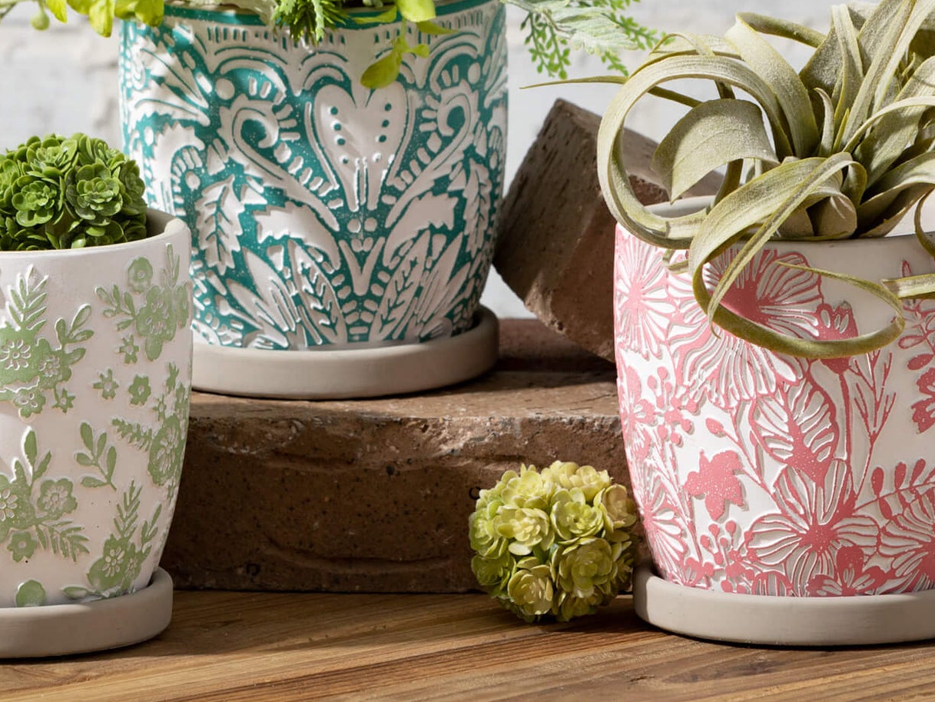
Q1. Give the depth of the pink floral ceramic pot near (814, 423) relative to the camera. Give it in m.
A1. The distance from the camera to the pink floral ceramic pot near (814, 423) is 0.966 meters.

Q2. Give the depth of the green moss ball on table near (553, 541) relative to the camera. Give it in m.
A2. The distance from the camera to the green moss ball on table near (553, 541) is 1.009 meters.

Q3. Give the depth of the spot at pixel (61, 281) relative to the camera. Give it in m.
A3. The distance from the camera to the spot at pixel (61, 281) is 0.956 meters.

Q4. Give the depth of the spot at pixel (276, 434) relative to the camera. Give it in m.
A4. The distance from the camera to the spot at pixel (276, 434) is 1.055 meters.

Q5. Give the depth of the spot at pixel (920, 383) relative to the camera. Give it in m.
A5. The distance from the camera to the spot at pixel (920, 383) is 0.967 meters.

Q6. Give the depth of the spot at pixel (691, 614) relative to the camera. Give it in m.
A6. The distance from the camera to the spot at pixel (691, 614) is 0.997 meters.

